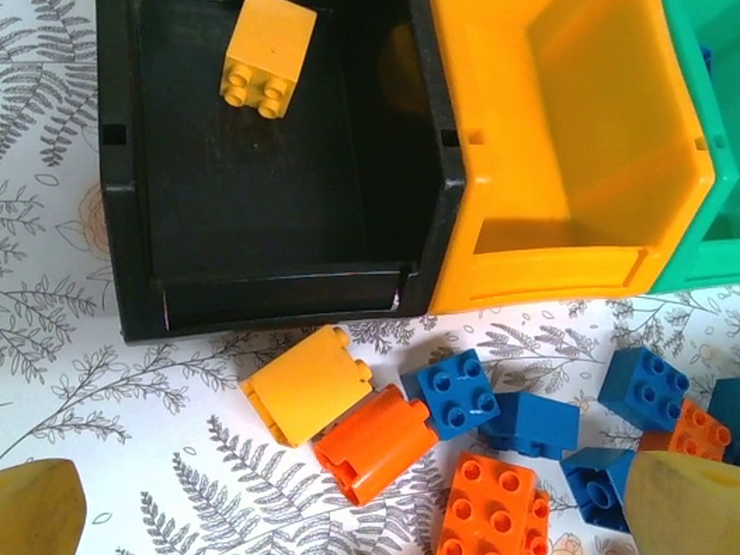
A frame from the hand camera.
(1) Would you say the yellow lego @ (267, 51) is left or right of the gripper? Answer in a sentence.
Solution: Measured against the claw, the yellow lego @ (267, 51) lies left.
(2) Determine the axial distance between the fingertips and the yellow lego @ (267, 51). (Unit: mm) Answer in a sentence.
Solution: Projected onto the approach axis, the distance from the fingertips to the yellow lego @ (267, 51) comes to 183mm.
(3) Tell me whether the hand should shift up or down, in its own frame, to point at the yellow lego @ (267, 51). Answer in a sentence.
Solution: For pointing at the yellow lego @ (267, 51), the required vertical shift in the gripper frame is up.
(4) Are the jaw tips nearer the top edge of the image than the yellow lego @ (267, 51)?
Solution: No.
